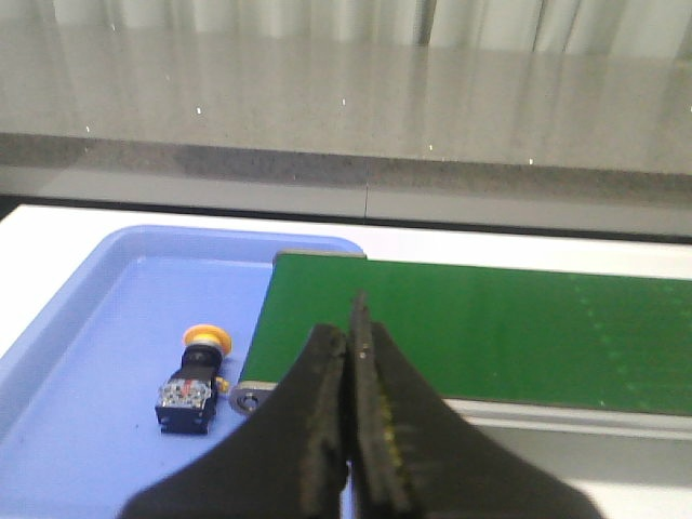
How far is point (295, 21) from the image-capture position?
3.699 ft

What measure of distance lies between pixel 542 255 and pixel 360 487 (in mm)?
567

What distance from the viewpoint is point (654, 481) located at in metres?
0.361

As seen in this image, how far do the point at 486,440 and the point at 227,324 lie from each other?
42.3 centimetres

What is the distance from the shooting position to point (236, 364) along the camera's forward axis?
16.91 inches

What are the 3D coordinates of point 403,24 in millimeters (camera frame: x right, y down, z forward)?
(120, -444, 1120)

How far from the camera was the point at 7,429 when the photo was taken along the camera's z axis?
14.33 inches

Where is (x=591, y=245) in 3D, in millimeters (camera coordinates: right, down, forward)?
(286, 12, 623)

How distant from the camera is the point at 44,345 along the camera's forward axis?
1.357 ft

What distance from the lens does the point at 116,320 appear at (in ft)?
1.549

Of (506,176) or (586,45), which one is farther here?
(586,45)

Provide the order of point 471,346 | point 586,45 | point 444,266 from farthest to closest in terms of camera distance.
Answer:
point 586,45, point 444,266, point 471,346

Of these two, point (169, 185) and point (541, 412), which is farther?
point (169, 185)

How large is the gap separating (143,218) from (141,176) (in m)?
0.049

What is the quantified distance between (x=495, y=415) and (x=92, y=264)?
0.374 meters

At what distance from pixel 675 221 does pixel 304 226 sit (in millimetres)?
434

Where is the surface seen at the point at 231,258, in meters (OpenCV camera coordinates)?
(-0.119, 0.024, 0.551)

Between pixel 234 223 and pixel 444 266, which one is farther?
pixel 234 223

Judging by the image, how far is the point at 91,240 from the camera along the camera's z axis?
0.578 m

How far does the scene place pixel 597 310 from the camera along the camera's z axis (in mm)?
407

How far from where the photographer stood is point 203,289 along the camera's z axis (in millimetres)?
515

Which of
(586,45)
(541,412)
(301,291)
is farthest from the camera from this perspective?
(586,45)

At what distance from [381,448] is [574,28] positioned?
47.82 inches
